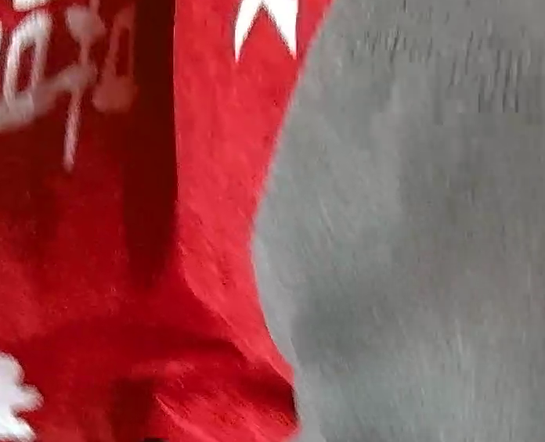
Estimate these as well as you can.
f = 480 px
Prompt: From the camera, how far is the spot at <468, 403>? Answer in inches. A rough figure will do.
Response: 4in

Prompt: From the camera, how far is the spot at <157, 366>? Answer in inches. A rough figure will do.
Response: 11in

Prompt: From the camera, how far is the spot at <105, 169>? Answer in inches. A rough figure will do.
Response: 10in

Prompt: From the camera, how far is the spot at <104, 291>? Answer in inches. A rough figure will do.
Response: 11in

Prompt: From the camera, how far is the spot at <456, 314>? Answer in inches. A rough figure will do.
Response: 4in

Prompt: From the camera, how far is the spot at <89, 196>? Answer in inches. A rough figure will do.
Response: 10in

